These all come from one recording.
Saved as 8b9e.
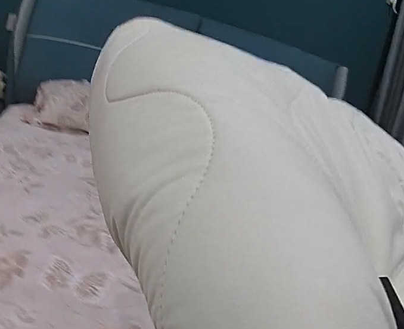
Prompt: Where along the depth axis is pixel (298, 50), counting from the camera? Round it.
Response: 208cm

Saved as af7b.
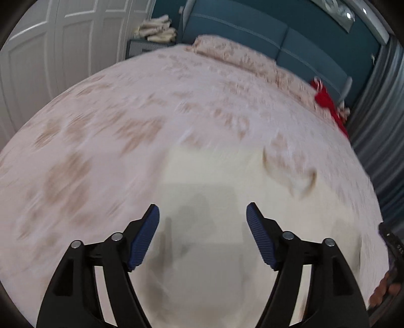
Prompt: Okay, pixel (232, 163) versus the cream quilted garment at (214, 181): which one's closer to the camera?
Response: The cream quilted garment at (214, 181)

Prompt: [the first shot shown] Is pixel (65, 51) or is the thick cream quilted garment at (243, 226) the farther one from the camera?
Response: Pixel (65, 51)

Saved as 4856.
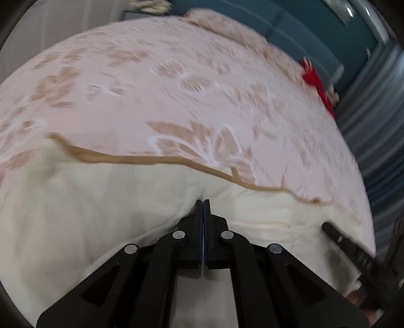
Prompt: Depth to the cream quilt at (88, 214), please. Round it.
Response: 9cm

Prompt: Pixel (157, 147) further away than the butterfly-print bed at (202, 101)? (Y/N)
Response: N

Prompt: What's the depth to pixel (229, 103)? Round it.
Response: 27cm

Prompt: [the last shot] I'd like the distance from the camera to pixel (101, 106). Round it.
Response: 15cm

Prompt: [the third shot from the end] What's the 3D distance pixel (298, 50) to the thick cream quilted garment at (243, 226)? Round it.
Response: 218cm

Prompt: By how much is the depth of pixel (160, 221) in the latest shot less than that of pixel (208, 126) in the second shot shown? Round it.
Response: 24cm

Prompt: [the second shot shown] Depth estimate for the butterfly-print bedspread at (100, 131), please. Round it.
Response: 24cm

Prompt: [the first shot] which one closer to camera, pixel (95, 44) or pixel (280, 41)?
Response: Pixel (95, 44)

